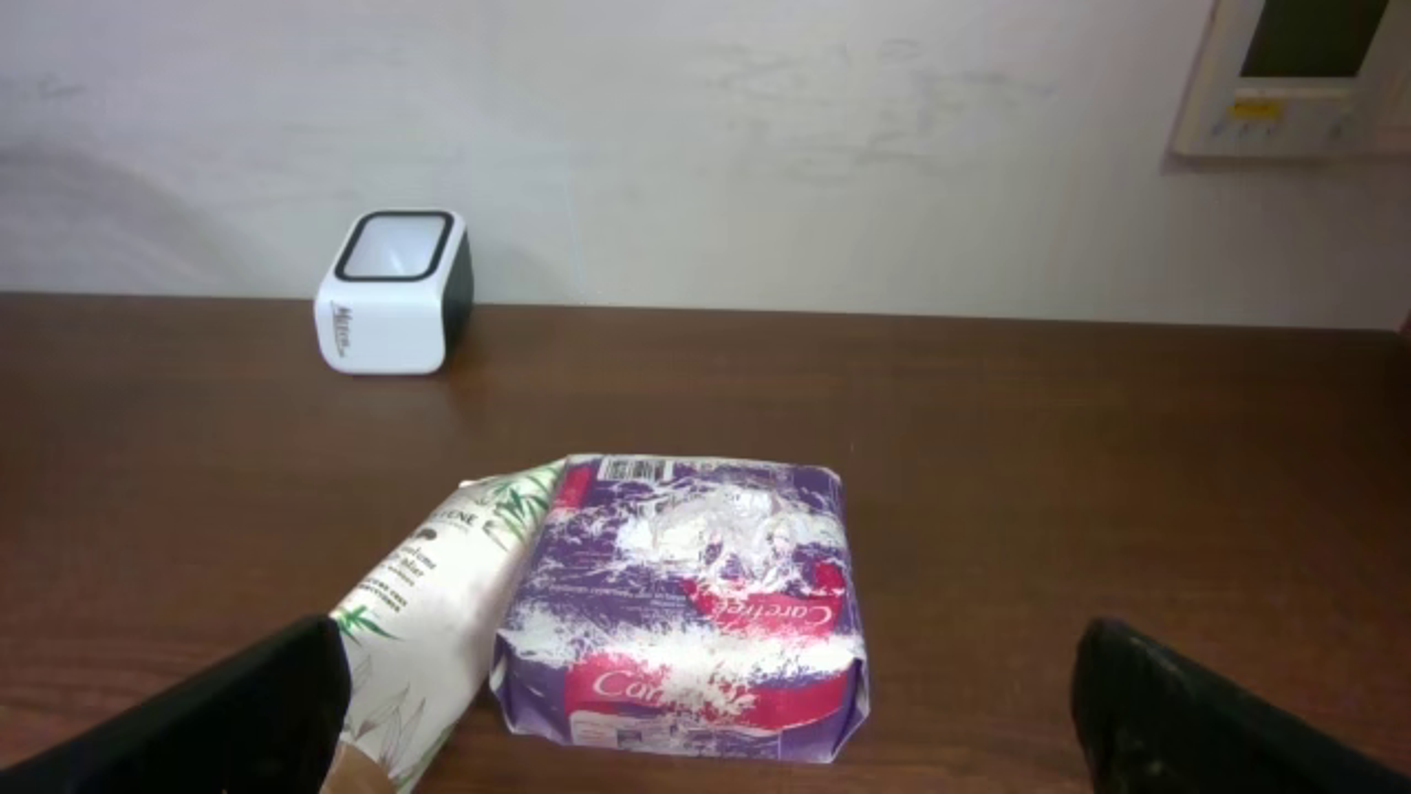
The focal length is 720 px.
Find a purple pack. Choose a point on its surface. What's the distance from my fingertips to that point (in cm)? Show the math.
Where the fingertips would meet: pixel (697, 657), depth ≈ 9.5 cm
Purple pack: pixel (677, 642), depth ≈ 24.1 cm
Forward = object depth - fingertip depth = 24.1 - 9.5 = 14.6 cm
Right of the fingertips ≈ -0.7 cm
Down from the fingertips ≈ 4.9 cm
Straight-line distance = sqrt(forward^2 + right^2 + down^2) = sqrt(14.6^2 + (-0.7)^2 + 4.9^2) = 15.4 cm
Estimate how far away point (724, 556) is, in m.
0.269
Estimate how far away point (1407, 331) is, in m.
0.606
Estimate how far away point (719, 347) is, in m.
0.570
